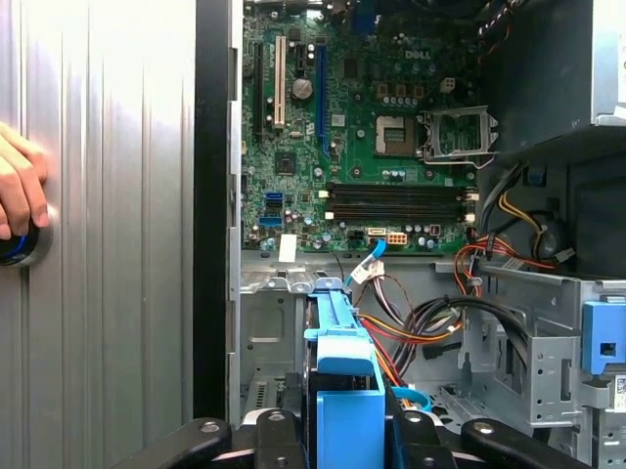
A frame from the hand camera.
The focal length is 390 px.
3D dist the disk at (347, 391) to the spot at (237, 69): 19.6 centimetres
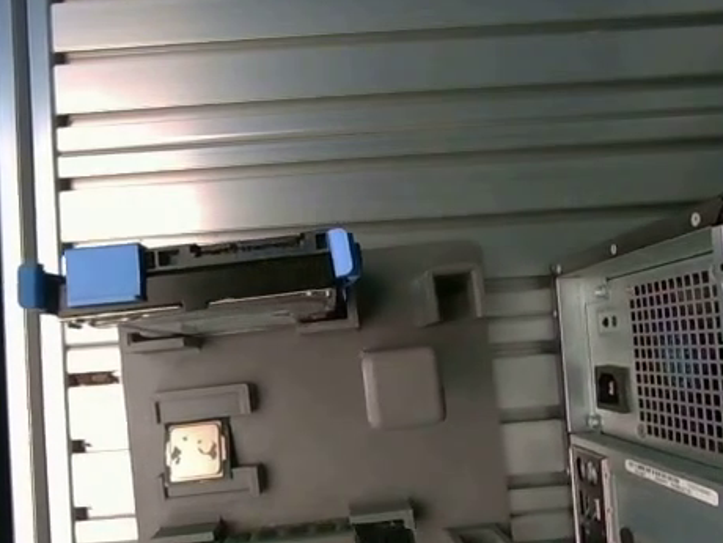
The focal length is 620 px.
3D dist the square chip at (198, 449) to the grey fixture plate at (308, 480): 6.6 centimetres
